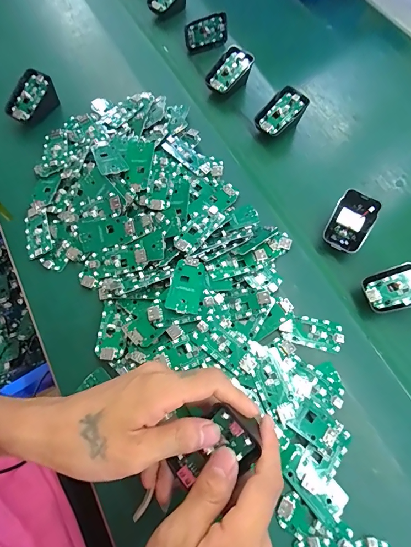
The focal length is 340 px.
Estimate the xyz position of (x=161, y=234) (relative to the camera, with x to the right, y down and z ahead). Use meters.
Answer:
(-0.049, -0.043, 0.372)

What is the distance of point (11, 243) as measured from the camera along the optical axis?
38.8 cm

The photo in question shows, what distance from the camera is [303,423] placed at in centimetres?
30.5

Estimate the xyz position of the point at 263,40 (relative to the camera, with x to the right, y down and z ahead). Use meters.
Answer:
(0.096, -0.389, 0.567)

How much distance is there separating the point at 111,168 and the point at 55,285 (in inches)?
5.65

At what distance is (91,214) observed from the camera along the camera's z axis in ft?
1.241

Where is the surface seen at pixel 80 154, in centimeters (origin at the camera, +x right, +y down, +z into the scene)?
(-15.3, -14.5, 41.3)

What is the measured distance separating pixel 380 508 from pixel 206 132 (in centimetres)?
45.1

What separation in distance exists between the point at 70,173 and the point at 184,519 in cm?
36.6

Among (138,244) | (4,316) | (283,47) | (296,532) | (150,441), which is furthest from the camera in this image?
(4,316)

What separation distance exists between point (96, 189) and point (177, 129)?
13.2 cm

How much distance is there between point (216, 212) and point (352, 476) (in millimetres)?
286

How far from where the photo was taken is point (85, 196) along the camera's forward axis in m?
0.390

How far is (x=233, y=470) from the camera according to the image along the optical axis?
0.725 ft

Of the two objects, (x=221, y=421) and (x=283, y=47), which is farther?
(x=283, y=47)

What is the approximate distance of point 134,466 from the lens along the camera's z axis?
208mm

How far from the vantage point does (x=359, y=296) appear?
1.279 feet

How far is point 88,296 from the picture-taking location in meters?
0.365

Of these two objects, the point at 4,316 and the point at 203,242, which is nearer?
the point at 203,242

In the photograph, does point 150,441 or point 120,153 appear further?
point 120,153

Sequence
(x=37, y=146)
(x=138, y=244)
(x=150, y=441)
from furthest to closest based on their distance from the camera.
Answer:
1. (x=37, y=146)
2. (x=138, y=244)
3. (x=150, y=441)

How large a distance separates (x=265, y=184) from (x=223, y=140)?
0.286 ft

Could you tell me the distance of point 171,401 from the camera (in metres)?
0.216
